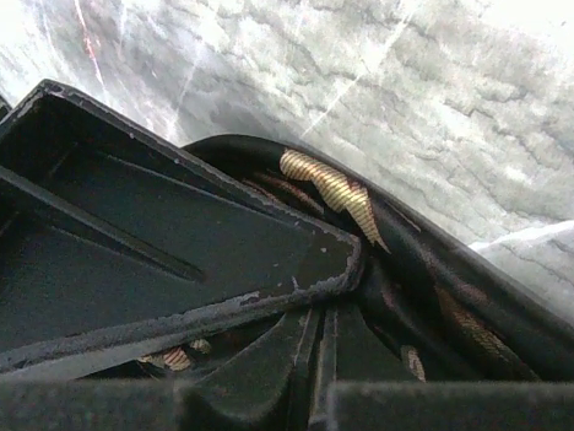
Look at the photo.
**depth of the spot at (11, 182)**
approximately 11.8cm

**The spot at (514, 427) and the spot at (455, 284): distance?**
approximately 7.5cm

**which is deeper the spot at (455, 284) or the spot at (510, 58)**
the spot at (455, 284)

**Is the spot at (514, 427) more remote from the camera than the spot at (342, 32)? Return a boolean.**
false

